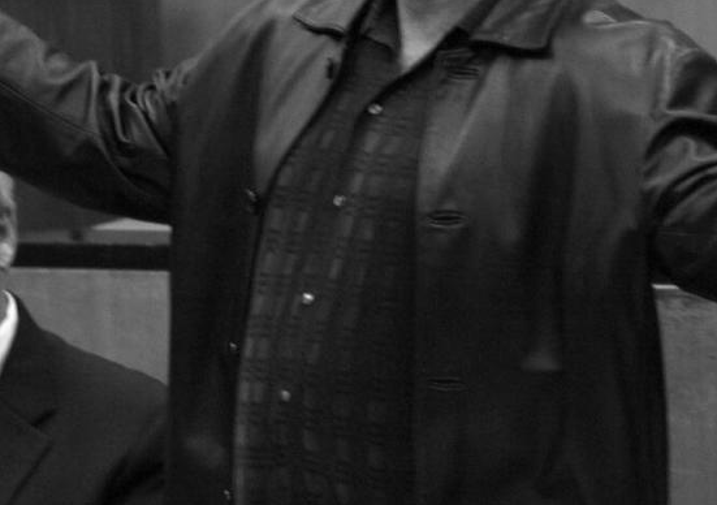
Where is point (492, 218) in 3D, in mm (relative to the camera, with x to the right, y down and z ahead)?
(119, -31, 4373)

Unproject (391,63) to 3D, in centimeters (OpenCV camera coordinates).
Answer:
(3, -18, 462)

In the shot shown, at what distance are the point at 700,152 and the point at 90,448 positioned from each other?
1338 millimetres

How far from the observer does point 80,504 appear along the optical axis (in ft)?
17.7

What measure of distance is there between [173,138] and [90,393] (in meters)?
0.79

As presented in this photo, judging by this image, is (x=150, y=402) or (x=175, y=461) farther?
(x=150, y=402)

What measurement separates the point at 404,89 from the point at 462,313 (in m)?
0.29

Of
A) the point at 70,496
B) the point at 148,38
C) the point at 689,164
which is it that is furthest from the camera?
the point at 148,38

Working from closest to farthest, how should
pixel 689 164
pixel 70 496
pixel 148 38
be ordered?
pixel 689 164
pixel 70 496
pixel 148 38

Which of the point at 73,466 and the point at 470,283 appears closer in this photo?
the point at 470,283

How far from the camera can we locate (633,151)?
4.34 meters

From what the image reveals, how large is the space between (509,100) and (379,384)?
0.94 ft

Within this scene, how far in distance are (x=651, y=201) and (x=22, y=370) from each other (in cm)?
145

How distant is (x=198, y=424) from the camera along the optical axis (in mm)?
4681

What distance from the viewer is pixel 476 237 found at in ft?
14.3

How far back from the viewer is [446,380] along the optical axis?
4.37 meters

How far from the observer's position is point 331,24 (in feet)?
15.4

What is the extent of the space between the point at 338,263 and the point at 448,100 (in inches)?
7.2

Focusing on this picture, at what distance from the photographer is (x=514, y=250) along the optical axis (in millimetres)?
4361

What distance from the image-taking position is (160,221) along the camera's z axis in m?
4.95

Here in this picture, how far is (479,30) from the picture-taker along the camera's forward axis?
4530 mm

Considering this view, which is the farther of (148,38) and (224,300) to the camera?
(148,38)

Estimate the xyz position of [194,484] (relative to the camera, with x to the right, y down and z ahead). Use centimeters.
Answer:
(-16, 22, 468)
